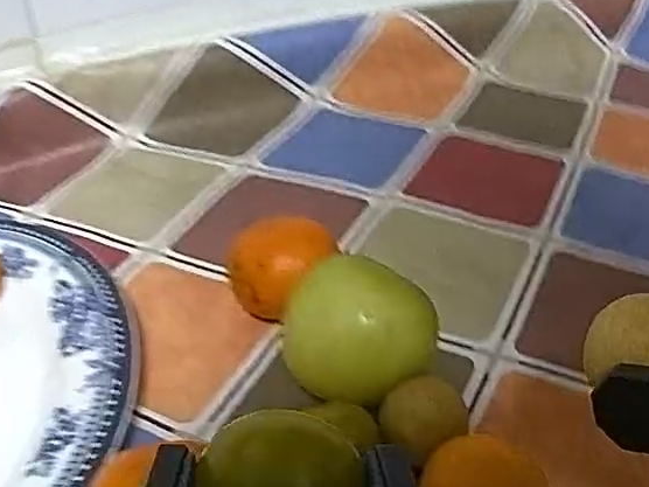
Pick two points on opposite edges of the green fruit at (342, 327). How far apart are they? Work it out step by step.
Actual size ~ 4.8 cm
Edges: (287, 305), (430, 362)
Size in pixels = sqrt((430 - 287)**2 + (362 - 305)**2) = 154 px
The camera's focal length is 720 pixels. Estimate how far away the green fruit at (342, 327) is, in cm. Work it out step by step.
Distance = focal length * actual size / size in pixels = 720 * 4.8 / 154 = 22.4 cm
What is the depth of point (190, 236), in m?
0.317
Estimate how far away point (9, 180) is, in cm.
36.7
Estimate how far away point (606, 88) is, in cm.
40.7
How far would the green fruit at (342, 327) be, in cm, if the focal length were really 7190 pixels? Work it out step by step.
Distance = focal length * actual size / size in pixels = 7190 * 4.8 / 154 = 224.1 cm
